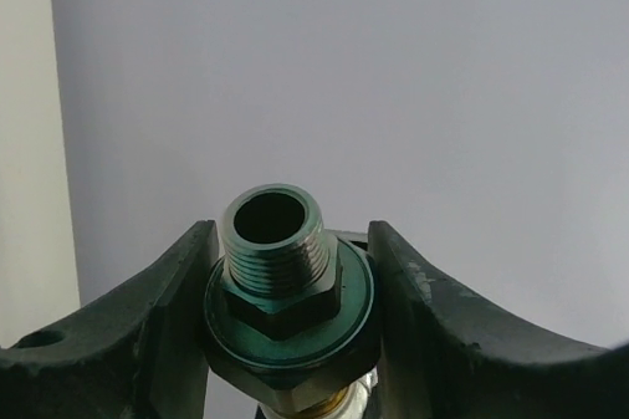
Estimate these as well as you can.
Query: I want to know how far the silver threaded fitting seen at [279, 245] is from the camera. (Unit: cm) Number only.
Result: 10.1
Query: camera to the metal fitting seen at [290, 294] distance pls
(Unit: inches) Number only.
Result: 4.2
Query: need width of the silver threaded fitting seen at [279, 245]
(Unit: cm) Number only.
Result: 2.2
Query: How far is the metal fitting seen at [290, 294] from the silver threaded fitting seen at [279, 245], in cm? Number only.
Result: 1.2
